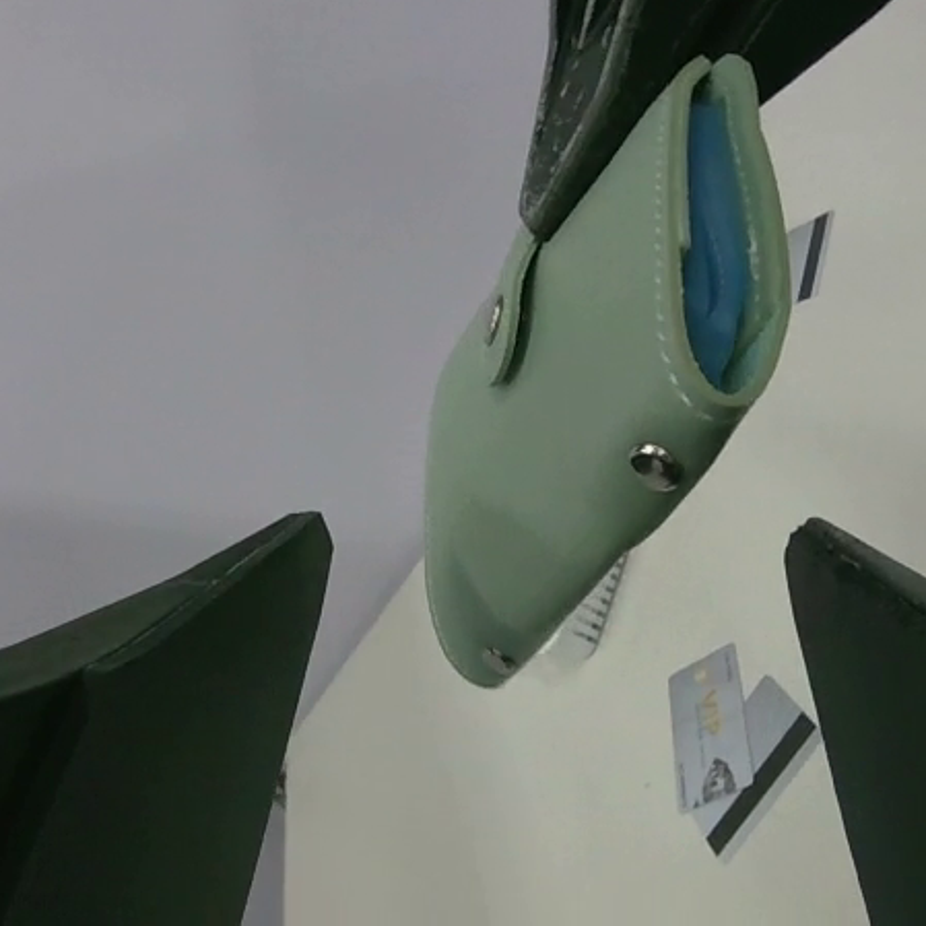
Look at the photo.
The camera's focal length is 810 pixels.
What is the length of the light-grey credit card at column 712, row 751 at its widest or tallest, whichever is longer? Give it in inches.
~3.2 inches

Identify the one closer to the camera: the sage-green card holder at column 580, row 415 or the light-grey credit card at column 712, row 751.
The sage-green card holder

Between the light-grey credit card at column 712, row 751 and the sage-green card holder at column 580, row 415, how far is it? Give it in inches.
~15.2 inches

